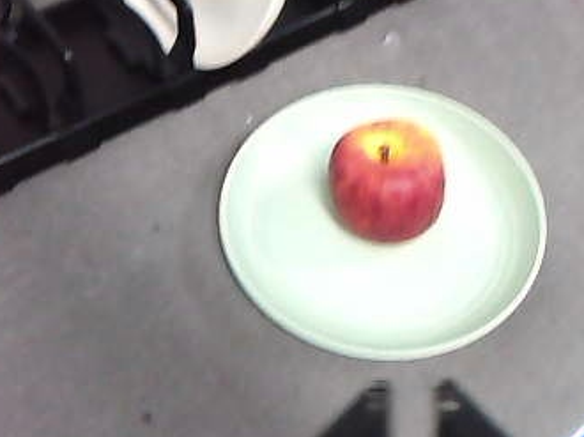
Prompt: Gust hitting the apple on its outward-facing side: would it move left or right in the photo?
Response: left

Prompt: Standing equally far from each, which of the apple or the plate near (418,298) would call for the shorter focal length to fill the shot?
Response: the plate

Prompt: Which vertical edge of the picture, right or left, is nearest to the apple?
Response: right

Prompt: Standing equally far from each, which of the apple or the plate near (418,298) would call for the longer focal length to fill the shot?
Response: the apple

